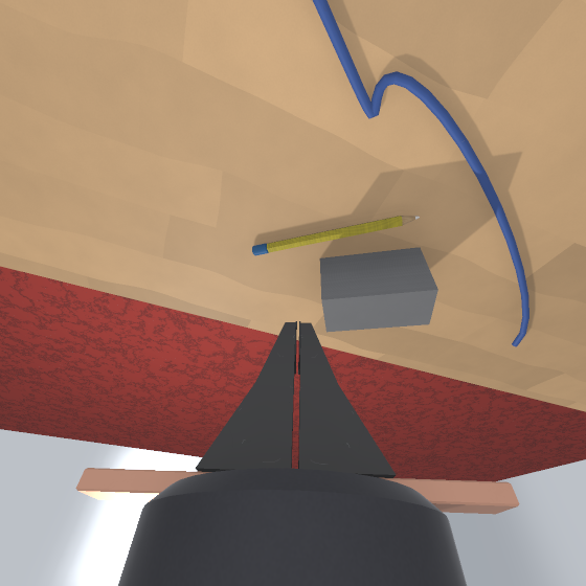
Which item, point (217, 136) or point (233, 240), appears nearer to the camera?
point (217, 136)

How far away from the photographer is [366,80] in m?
0.169

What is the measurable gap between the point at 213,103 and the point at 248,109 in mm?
21

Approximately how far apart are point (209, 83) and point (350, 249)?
0.509ft

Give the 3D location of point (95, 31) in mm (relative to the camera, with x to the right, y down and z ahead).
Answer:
(-106, -141, 158)

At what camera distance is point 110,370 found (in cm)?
233.5

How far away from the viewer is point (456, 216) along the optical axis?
229 mm

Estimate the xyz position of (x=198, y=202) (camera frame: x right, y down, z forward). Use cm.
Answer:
(-7.4, -7.1, 22.9)

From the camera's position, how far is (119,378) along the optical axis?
2.420 m

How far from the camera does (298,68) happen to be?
16.6 centimetres

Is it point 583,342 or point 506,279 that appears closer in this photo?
point 506,279

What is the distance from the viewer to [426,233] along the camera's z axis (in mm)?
242

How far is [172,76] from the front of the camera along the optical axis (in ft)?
0.562

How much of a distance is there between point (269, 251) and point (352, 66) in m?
0.137

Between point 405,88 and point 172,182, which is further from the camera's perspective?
point 172,182

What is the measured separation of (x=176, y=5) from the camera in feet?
0.491

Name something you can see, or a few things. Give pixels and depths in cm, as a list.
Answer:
- block (377, 290): 22.6 cm
- pencil (333, 234): 23.6 cm

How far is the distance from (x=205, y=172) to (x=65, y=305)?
2033mm
